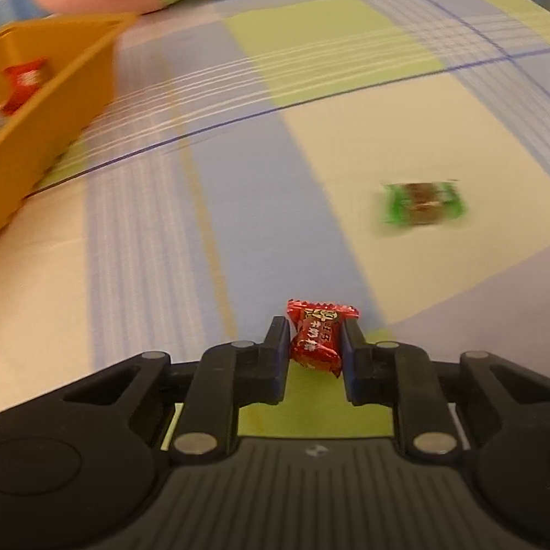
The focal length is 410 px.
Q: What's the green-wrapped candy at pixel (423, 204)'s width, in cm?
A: 2.3 cm.
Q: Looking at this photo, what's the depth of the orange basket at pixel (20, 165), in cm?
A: 21.6 cm.
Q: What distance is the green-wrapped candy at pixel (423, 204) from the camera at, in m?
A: 0.212 m.
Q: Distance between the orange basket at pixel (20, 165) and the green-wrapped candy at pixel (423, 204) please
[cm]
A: 25.4 cm.
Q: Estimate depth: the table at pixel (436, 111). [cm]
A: 27.8 cm.
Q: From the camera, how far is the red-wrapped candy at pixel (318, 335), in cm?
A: 15.3 cm.
